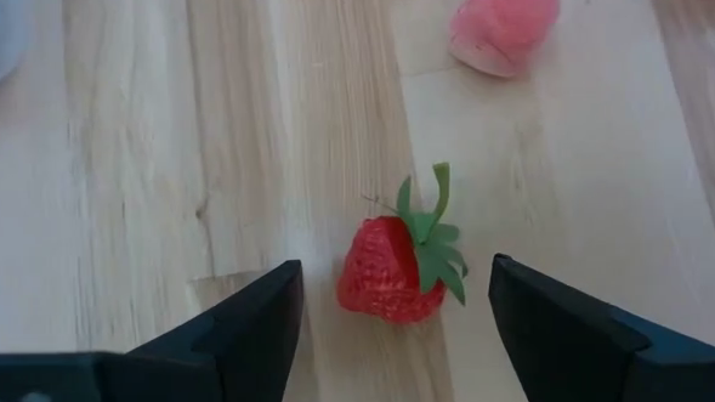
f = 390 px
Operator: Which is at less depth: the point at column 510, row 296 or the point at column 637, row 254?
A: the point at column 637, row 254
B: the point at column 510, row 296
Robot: B
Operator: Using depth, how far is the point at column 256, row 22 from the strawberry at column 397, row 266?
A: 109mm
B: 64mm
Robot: A
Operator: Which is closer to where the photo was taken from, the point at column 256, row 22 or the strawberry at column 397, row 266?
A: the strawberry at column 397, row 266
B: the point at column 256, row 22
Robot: A
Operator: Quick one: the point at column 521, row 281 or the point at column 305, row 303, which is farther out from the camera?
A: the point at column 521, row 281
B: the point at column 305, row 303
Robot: B
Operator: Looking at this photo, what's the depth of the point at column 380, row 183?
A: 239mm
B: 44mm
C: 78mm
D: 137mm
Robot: D
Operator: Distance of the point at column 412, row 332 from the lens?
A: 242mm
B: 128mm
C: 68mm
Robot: B
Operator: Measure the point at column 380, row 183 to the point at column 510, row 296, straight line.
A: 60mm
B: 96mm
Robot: A
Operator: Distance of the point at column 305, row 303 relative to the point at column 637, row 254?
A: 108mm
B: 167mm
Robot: A
